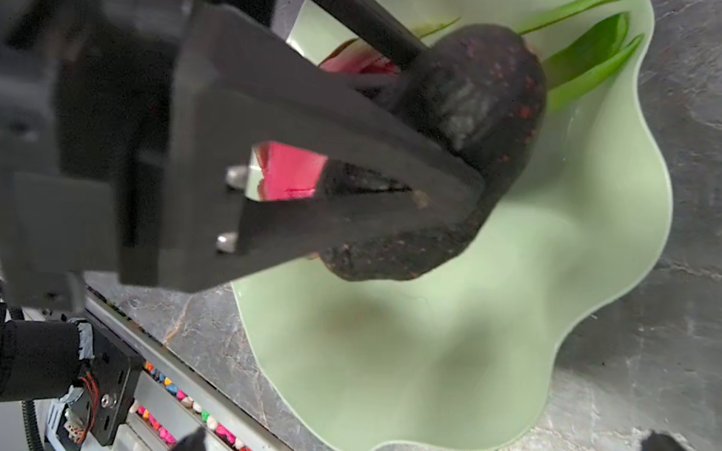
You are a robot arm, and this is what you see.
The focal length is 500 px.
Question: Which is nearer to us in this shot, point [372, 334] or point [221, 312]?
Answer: Looking at point [372, 334] and point [221, 312], what sits nearer the lens is point [372, 334].

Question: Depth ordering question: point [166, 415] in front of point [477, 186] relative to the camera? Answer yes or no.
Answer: no

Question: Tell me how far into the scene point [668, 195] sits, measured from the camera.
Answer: The camera depth at point [668, 195] is 14.1 cm.

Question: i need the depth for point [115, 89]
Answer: Point [115, 89] sits 9.7 cm from the camera.

